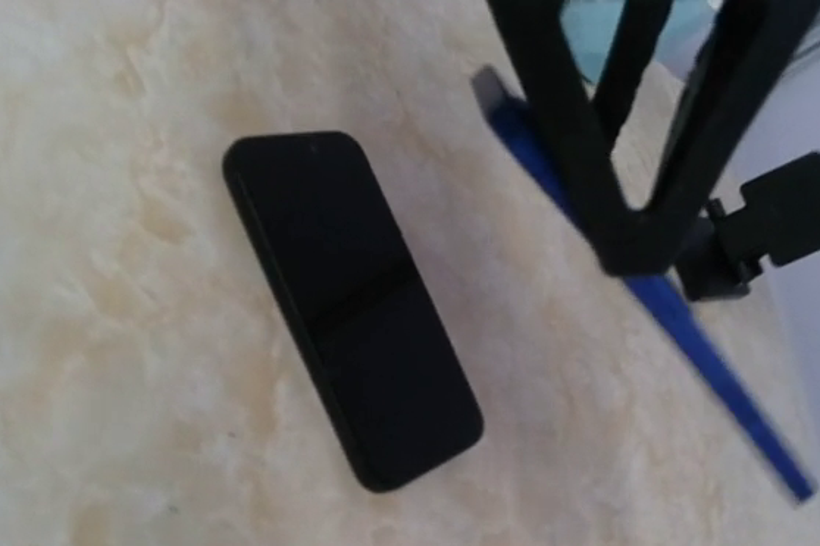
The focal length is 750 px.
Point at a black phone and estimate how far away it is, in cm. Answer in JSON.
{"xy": [363, 322], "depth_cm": 28.9}
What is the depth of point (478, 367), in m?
0.338
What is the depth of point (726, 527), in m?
0.445
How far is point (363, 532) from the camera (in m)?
0.262
